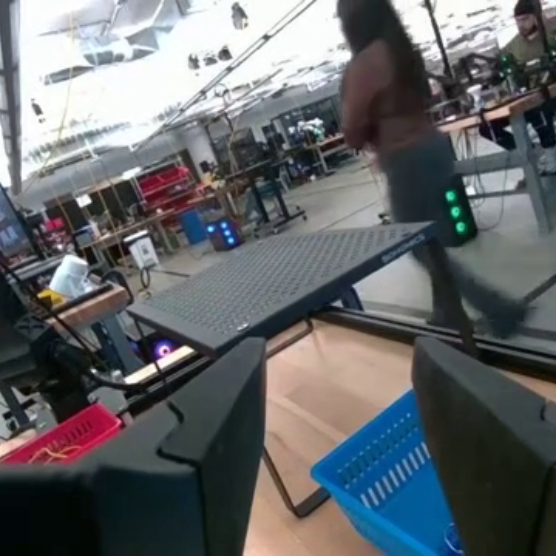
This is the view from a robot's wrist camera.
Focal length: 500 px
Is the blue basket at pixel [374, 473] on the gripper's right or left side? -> right
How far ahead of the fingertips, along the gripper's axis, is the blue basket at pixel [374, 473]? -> 7.4 inches
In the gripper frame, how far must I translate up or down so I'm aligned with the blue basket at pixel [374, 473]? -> down: 8.0 inches
